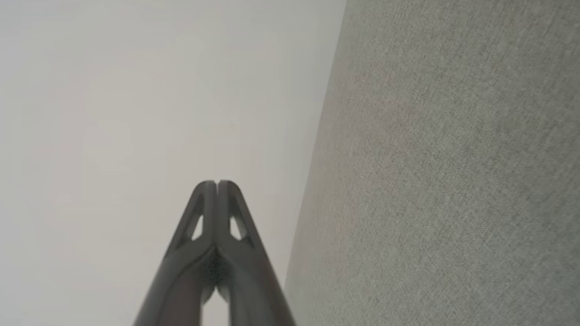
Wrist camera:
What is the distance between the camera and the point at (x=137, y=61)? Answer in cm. I'd say 50.5 centimeters.
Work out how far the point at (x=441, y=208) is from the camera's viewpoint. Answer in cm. I'd say 21.4 centimeters.
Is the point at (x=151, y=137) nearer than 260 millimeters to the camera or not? No.
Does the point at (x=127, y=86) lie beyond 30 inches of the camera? No.
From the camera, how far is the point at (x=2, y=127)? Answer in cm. 49.5 centimeters.
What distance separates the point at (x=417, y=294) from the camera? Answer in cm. 24.0 centimeters from the camera.
